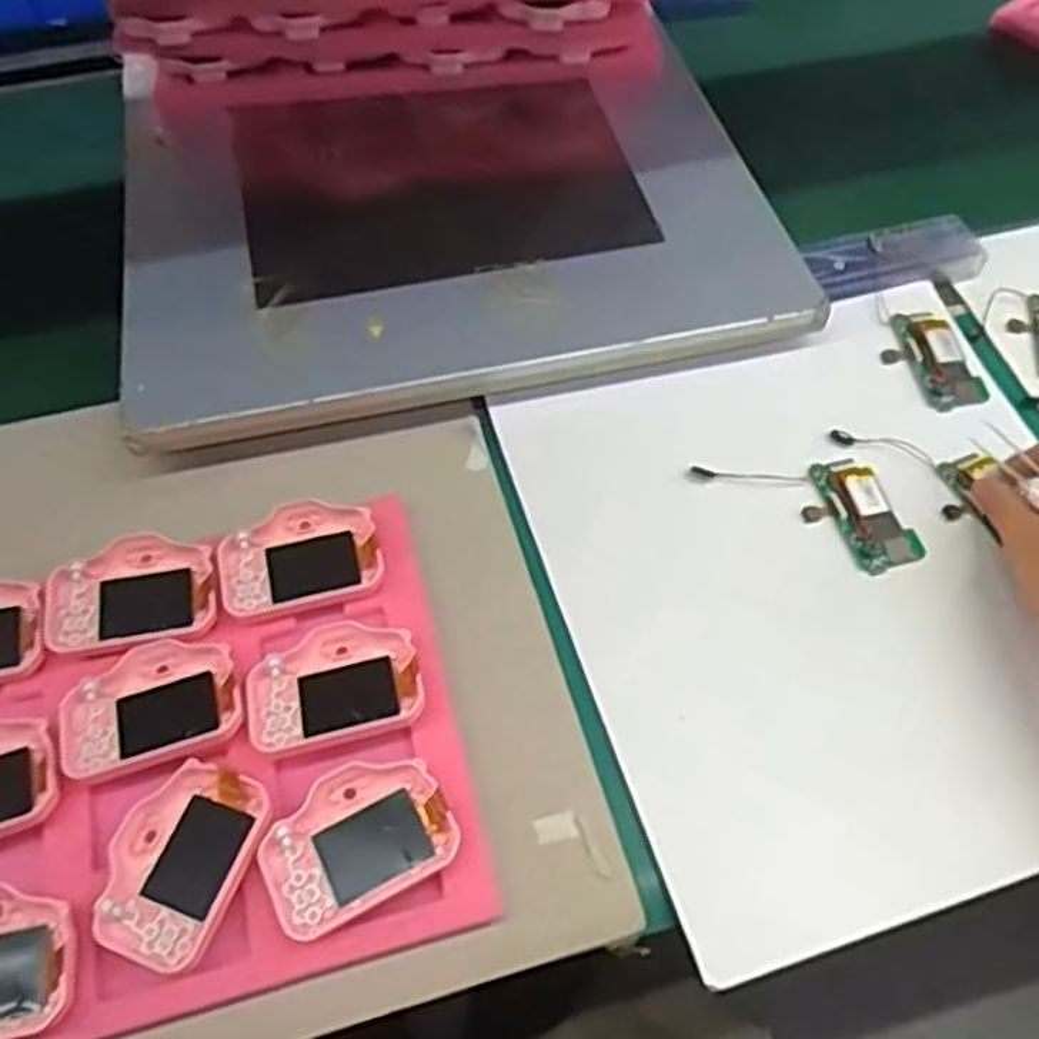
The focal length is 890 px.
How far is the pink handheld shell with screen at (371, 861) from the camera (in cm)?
40.5
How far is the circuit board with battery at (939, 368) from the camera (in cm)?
56.2
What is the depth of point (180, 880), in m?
0.395
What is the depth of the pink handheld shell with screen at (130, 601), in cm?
46.8
